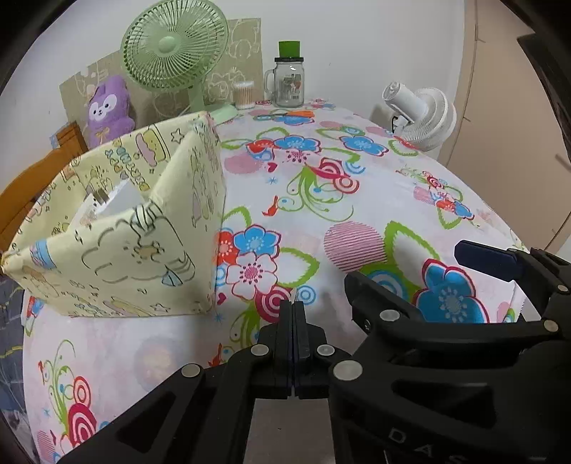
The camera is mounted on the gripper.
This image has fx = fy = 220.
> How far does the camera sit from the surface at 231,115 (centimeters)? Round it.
roughly 43 cm
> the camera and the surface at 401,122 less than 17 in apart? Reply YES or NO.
NO
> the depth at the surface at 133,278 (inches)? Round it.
roughly 4 in
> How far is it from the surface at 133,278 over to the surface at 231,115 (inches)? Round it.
roughly 18 in
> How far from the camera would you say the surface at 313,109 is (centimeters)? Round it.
roughly 46 cm
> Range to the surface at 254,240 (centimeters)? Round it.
roughly 19 cm
